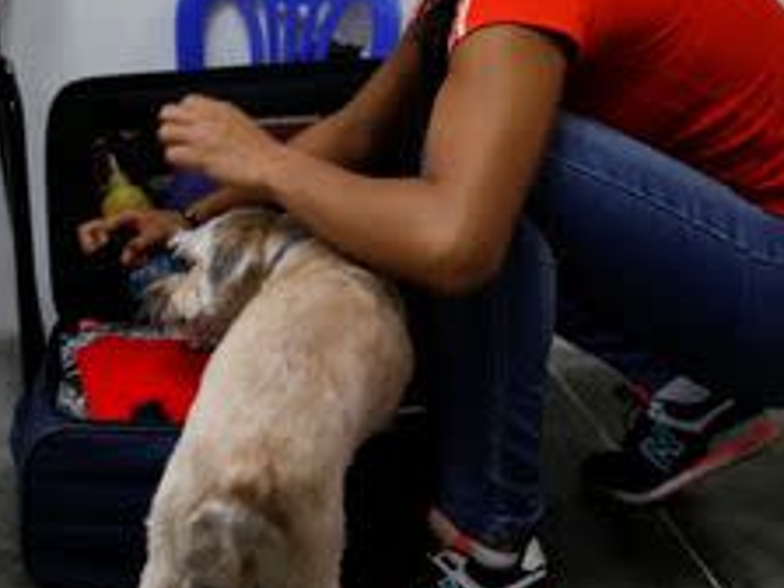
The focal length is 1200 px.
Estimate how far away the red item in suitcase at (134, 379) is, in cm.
156.4
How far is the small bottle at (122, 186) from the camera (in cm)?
193.9
